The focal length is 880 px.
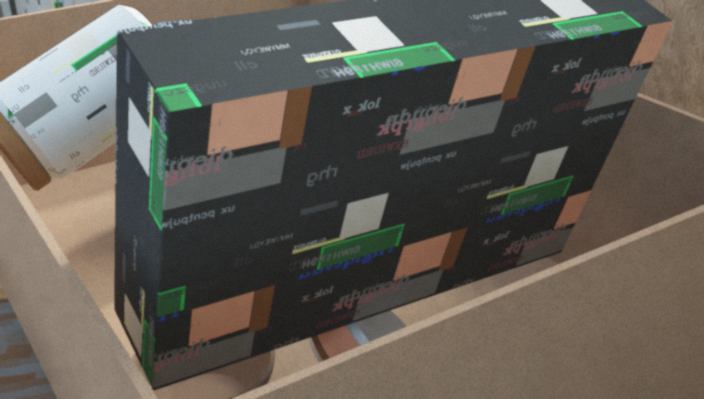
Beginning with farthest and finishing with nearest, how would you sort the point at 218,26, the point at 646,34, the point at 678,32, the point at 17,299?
the point at 678,32 > the point at 17,299 > the point at 646,34 > the point at 218,26

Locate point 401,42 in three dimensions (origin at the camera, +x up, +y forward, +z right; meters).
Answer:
(0.076, 0.425, 0.024)

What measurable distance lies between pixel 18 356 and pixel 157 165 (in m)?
0.337

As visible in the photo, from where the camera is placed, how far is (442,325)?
386 millimetres

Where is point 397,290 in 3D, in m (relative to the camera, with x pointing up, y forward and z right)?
(-0.055, 0.537, 0.028)

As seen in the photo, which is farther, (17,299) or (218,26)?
(17,299)

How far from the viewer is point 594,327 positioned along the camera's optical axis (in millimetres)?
451

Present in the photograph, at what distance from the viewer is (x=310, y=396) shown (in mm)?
359

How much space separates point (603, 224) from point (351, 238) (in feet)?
0.894

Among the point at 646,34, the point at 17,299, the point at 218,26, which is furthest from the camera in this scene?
the point at 17,299

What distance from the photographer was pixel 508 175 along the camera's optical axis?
51.6cm

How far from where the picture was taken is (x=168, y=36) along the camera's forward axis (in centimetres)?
39.1

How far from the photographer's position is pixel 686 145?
0.581 metres

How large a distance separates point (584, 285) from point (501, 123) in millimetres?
101

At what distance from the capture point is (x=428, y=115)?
439mm

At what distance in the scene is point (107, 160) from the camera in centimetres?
91.9

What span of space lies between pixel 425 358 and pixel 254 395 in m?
0.083

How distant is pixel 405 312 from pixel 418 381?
0.926 feet

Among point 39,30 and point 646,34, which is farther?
point 39,30

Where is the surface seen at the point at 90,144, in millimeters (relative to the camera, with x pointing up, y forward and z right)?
(39, 625, -186)

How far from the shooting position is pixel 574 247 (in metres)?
0.704

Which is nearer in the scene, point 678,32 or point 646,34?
point 646,34

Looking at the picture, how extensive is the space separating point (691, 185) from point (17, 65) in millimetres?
607
